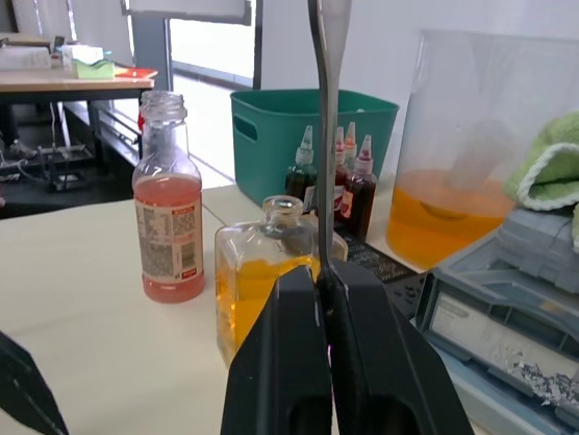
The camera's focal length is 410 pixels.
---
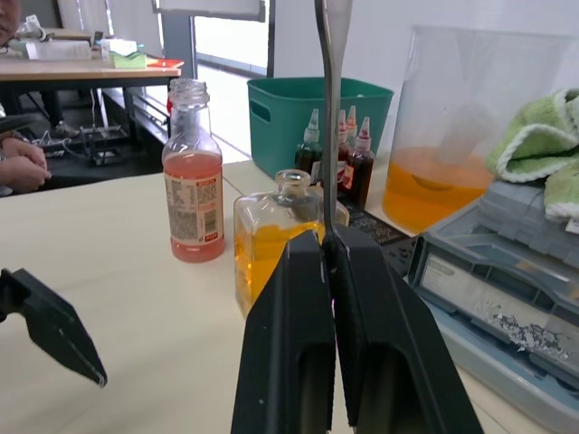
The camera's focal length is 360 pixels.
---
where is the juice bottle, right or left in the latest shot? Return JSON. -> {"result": "left"}
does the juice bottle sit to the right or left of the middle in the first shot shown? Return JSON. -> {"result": "left"}
